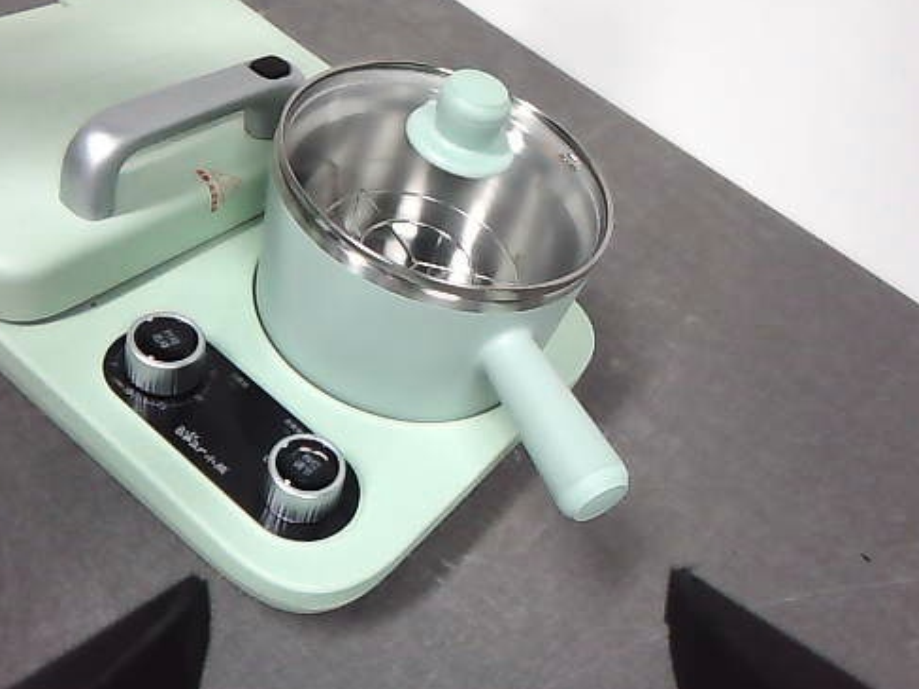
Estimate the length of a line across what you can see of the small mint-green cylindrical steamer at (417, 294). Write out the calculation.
Physical span: about 15.2 cm
Endpoints: (258, 304), (582, 284)
Apparent span = sqrt((582 - 258)^2 + (304 - 284)^2) = 325 px
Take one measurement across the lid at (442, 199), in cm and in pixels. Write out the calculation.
Physical span: about 9.7 cm
Endpoints: (430, 299), (458, 73)
Apparent span = sqrt((458 - 430)^2 + (299 - 73)^2) = 228 px
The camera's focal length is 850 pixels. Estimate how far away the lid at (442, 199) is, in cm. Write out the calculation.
Depth = focal length * physical span / apparent span = 850 * 9.7 / 228 = 36.2 cm
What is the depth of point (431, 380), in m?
0.380
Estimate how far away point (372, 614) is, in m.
0.398
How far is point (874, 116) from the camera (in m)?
0.646
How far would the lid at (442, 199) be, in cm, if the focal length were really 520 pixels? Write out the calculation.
Depth = focal length * physical span / apparent span = 520 * 9.7 / 228 = 22.1 cm
